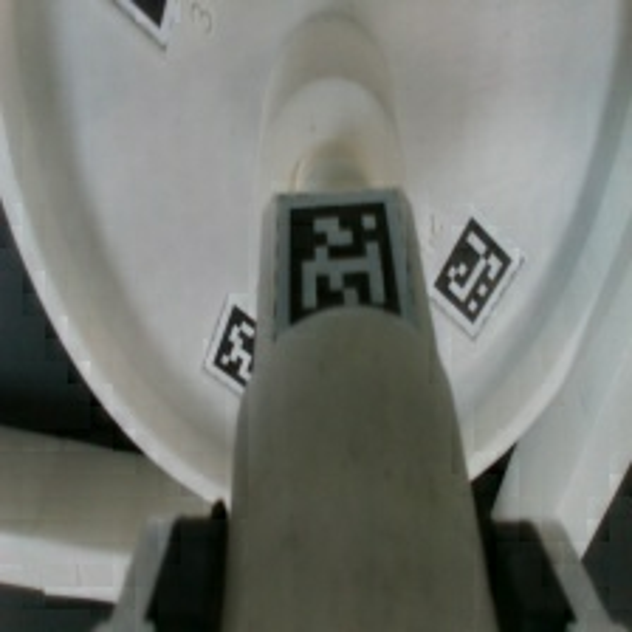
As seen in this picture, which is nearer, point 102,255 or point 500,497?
point 102,255

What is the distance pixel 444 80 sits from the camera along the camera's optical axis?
5.39 inches

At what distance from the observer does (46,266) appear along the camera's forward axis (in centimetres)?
14.6

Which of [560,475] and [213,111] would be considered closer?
[213,111]

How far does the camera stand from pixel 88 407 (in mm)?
189

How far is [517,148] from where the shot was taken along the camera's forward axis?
145mm

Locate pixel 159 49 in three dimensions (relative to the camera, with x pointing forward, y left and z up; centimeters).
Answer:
(13.3, 4.8, 4.4)

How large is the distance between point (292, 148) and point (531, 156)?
0.268 ft

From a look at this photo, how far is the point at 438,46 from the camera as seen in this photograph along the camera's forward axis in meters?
0.133

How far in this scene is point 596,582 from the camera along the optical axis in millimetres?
241

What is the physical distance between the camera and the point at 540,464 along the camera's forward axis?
18.2 centimetres

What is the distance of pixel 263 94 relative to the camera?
138 mm

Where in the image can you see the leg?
[354, 396]

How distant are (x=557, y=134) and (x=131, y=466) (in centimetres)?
18.1

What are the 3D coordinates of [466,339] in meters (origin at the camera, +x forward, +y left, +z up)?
(0.174, -0.057, -0.006)

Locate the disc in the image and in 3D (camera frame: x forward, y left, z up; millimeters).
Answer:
[156, 198], at (150, 55, 21)

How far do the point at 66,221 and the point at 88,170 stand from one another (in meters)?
0.013

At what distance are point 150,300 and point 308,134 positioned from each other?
8.1 cm

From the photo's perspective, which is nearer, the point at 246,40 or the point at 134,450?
the point at 246,40
